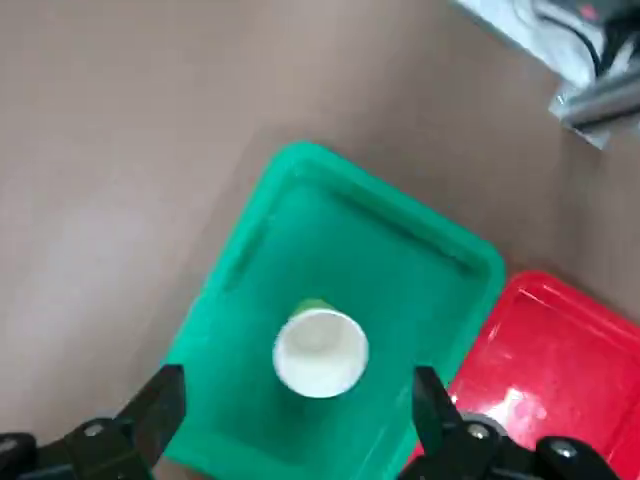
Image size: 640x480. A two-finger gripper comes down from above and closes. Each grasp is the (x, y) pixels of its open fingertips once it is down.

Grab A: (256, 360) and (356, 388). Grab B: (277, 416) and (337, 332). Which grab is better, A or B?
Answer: A

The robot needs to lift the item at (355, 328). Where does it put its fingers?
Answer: [[266, 355], [370, 328]]

